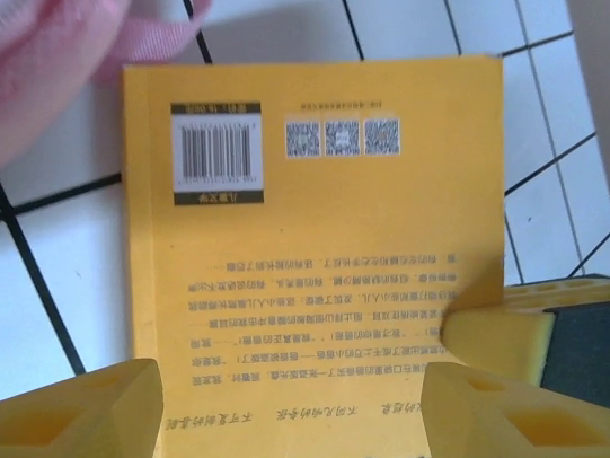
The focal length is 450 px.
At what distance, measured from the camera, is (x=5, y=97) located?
4.50 inches

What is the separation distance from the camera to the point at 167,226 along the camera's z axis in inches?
6.57

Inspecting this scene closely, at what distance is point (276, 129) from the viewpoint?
16.9cm

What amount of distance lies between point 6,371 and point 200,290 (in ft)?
0.24

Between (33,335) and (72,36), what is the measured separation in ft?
0.35

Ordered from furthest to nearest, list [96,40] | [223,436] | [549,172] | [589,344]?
[549,172], [223,436], [589,344], [96,40]

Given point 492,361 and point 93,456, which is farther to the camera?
point 492,361

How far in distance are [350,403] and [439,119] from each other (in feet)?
0.38

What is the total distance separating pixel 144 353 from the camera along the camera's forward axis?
0.541 feet

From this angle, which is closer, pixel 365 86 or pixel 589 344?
pixel 589 344

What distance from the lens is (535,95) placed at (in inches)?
15.09

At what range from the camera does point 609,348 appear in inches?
5.84

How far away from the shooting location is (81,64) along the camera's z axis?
0.12m

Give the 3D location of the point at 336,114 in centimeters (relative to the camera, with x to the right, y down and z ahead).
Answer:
(1.2, -4.4, 17.1)

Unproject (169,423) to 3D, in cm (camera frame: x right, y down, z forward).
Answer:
(-5.1, 7.4, 16.7)

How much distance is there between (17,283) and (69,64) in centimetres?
8.3

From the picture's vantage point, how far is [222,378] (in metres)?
0.17

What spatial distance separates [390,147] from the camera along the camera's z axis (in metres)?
0.17

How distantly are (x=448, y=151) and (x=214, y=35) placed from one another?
0.12m

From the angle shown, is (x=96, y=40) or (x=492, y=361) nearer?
(x=96, y=40)

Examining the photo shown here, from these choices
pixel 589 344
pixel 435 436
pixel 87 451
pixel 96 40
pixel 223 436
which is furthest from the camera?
pixel 223 436

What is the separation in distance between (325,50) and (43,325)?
0.633 feet

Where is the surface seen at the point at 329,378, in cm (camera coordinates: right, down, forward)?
(1.0, 5.8, 17.6)
